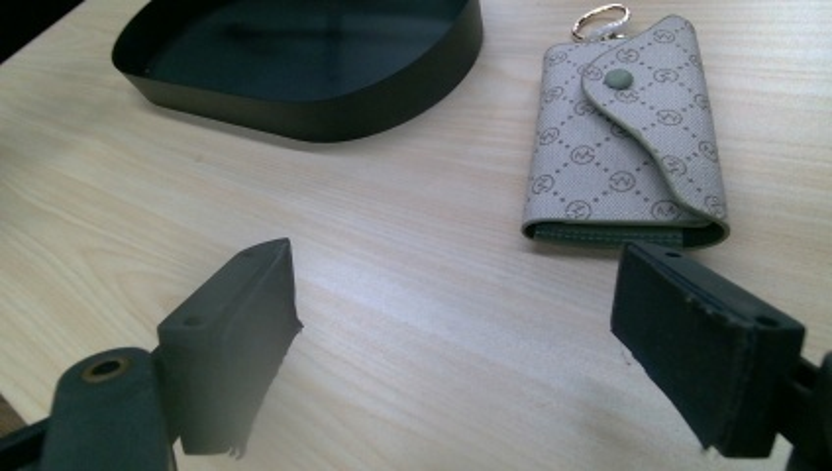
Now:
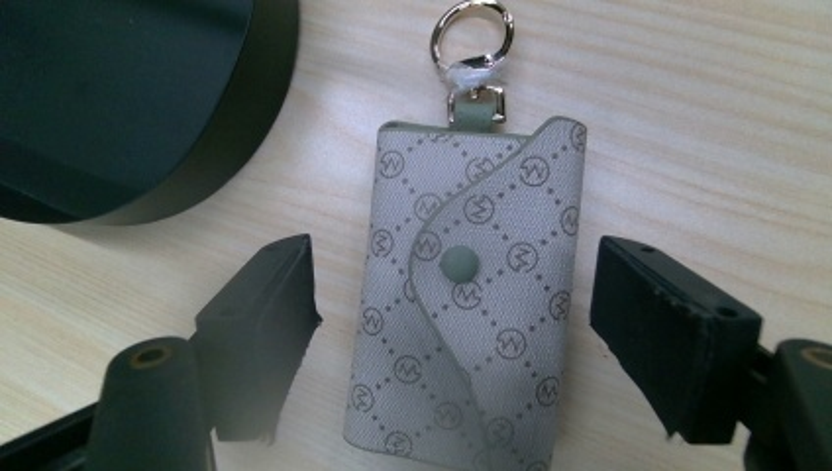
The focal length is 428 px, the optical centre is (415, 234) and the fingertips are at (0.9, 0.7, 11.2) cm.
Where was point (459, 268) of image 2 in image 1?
[619, 78]
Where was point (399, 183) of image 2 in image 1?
[565, 63]
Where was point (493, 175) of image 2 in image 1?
[634, 39]
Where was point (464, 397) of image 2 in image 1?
[635, 166]
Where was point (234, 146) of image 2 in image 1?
[444, 75]
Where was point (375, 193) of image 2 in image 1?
[546, 76]
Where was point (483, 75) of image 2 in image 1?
[614, 26]
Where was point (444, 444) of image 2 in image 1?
[621, 203]
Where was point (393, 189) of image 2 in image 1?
[561, 67]
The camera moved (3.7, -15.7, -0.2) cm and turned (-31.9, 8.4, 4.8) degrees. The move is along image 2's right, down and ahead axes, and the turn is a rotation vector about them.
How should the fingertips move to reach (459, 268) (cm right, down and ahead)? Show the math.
In image 1: (619, 78)
Lens distortion: small
Corrected for the turn = (619, 78) rotated by (31.9, -8.4, -4.8) degrees = (595, -307)
Parallax in y = -307 - 268 = -575 px
Pixels from centre = -307 - 234 = -541 px
Depth = (focal length * move down - pixels from centre * move ahead) / parallax = (428 * (-15.7) - (-541) * (-0.2)) / (-575) = (-6719.6 - 108.2) / (-575) = -6827.8 / (-575) = 11.9 cm
Right of the camera = (x - centre x) * depth / focal length = (459 - 415) * 11.9 / 428 = 1.2 cm
Down from the camera = (y - centre y) * depth / focal length = (268 - 234) * 11.9 / 428 = 0.9 cm
From the fingertips = (right, down, depth) - fingertips = (1.2, 0.9, 11.9) - (0.9, 0.7, 11.2) = (0.3, 0.2, 0.7) cm
Between the fingers? maybe
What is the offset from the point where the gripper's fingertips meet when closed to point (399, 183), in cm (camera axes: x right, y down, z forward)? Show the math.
In image 1: (565, 63)
Lens distortion: small
Corrected for the turn = (565, 63) rotated by (31.9, -8.4, -4.8) degrees = (523, -343)
Parallax in y = -343 - 183 = -526 px
Pixels from centre = -343 - 234 = -577 px
Depth = (focal length * move down - pixels from centre * move ahead) / parallax = (428 * (-15.7) - (-577) * (-0.2)) / (-526) = (-6719.6 - 115.4) / (-526) = -6835 / (-526) = 13.0 cm
Right of the camera = (x - centre x) * depth / focal length = (399 - 415) * 13.0 / 428 = -0.5 cm
Down from the camera = (y - centre y) * depth / focal length = (183 - 234) * 13.0 / 428 = -1.5 cm
From the fingertips = (right, down, depth) - fingertips = (-0.5, -1.5, 13.0) - (0.9, 0.7, 11.2) = (-1.4, -2.2, 1.8) cm
Between the fingers? no
